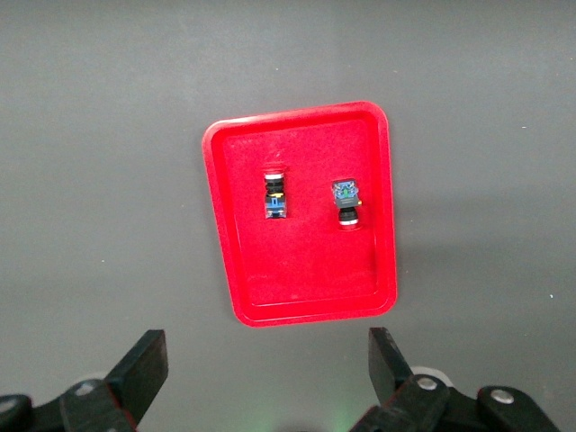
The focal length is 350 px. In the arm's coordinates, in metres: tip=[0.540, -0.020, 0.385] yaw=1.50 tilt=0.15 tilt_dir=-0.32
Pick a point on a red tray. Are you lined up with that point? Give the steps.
Red tray: at (299, 269)
Spot straight below the gripper: (293, 201)
Error right in the image ~ 0.008 m
Error up in the image ~ -0.115 m
Image right, in the arm's axes = (cos(yaw), sin(yaw)) = (cos(1.50), sin(1.50)) = (0.071, 0.997)
Image up, in the arm's axes = (-sin(yaw), cos(yaw)) = (-0.997, 0.071)
Move = error right * image right + error up * image up = 0.008 * (0.071, 0.997) + (-0.115) * (-0.997, 0.071) = (0.115, 0.000) m
New position = tip + move = (0.540, -0.020) + (0.115, 0.000) = (0.655, -0.020) m
Distance to move = sqrt(0.115**2 + 0.000**2) = 0.115 m
Lined up (within 0.02 m)? 0.115 >= 0.02, so no
